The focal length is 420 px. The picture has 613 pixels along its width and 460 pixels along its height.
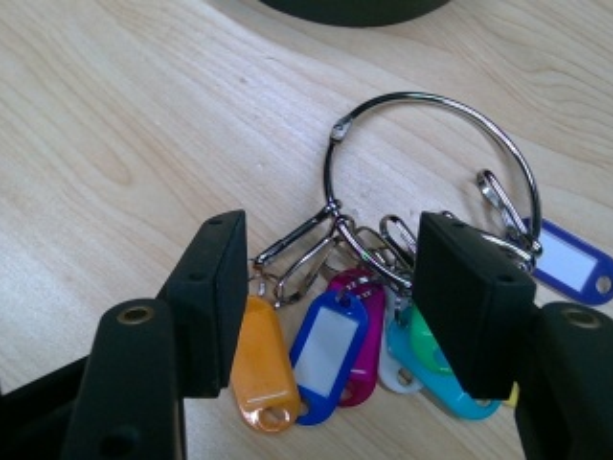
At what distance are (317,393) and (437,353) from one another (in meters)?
0.042

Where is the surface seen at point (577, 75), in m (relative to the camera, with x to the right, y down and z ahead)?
(0.123, -0.070, 0.190)

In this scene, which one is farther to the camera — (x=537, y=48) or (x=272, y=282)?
(x=537, y=48)

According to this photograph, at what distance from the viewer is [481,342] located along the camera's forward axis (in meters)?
0.074

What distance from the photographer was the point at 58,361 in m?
0.141

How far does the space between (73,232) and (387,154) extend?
0.408 feet

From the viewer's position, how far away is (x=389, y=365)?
14.8 cm

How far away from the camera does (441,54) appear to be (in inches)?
7.24

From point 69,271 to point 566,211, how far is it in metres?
0.196

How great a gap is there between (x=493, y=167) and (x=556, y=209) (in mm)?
31

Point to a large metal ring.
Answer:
(428, 144)

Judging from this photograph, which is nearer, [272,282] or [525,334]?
[525,334]

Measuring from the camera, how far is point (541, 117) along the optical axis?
0.183 meters

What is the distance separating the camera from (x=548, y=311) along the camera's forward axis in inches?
2.75

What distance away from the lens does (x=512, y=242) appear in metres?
0.155

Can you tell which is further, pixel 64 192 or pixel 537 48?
pixel 537 48

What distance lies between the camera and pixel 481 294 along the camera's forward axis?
73 mm

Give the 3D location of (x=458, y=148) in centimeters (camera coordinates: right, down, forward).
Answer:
(6.3, -3.4, 17.5)
